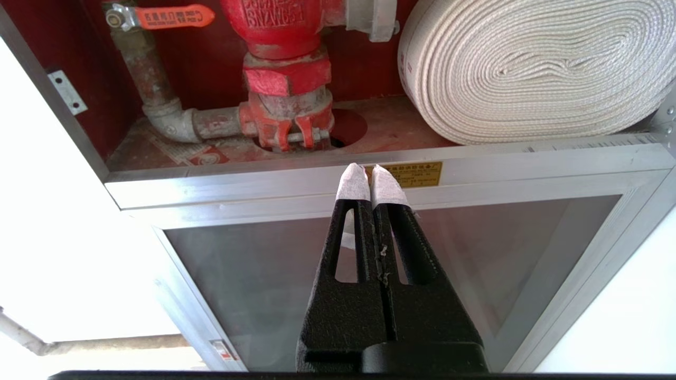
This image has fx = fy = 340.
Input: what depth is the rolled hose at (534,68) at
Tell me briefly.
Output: Looks like 338 mm.
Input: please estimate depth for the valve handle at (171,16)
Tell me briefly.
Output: The depth is 300 mm.
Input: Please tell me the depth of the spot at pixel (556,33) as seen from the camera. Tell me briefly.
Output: It's 320 mm away.
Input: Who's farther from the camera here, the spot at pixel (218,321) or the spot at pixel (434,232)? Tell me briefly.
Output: The spot at pixel (218,321), by depth.
